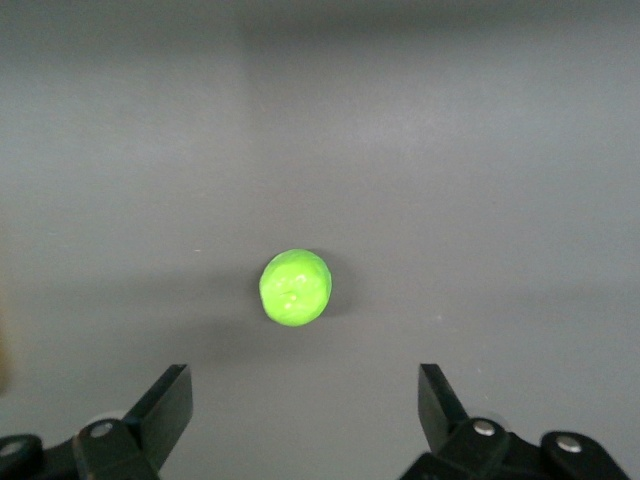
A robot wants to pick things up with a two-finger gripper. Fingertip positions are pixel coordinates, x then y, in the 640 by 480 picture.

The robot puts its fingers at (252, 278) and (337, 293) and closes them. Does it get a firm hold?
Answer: Yes

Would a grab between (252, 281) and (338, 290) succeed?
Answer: Yes

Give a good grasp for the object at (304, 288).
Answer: [[252, 277], [338, 294]]

